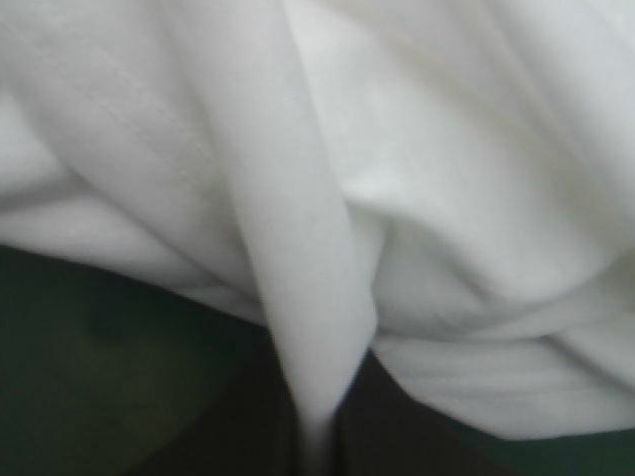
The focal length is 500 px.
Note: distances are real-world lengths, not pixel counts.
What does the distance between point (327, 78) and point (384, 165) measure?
19 mm

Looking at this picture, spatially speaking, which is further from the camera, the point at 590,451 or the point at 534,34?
the point at 590,451

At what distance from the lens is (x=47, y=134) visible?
0.091 meters

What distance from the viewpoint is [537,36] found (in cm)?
8.7

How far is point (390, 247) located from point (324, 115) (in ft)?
0.098

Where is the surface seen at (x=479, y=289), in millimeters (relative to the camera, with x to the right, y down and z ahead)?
(32, 10, 100)

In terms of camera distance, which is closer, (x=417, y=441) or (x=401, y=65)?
(x=417, y=441)

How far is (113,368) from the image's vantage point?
12.3cm

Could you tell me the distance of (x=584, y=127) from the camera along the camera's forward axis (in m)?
0.090

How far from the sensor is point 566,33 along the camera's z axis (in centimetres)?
8.6

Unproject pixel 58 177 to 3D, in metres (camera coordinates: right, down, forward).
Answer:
(-0.050, -0.012, 0.095)

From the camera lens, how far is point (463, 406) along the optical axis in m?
0.125

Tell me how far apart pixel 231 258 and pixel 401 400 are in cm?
4.2

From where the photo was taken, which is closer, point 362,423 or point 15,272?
point 362,423

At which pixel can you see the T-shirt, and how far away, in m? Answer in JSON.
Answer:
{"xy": [307, 300], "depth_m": 0.085}

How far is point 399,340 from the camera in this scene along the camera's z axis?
0.382ft

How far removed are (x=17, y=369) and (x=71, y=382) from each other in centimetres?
1.3

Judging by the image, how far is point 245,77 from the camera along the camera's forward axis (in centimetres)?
7.8
